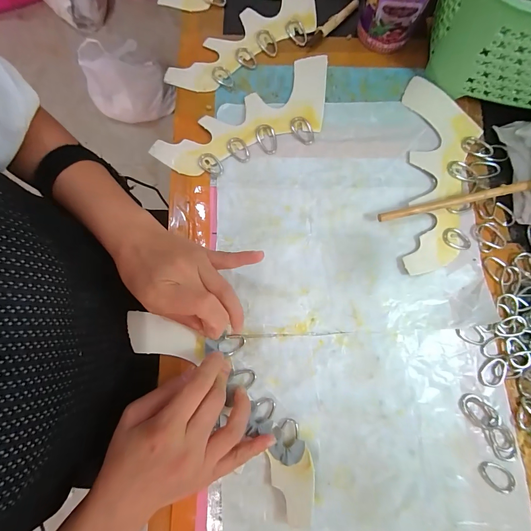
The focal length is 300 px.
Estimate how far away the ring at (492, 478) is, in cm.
26.6
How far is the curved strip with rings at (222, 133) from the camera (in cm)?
33.6
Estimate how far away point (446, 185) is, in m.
0.319
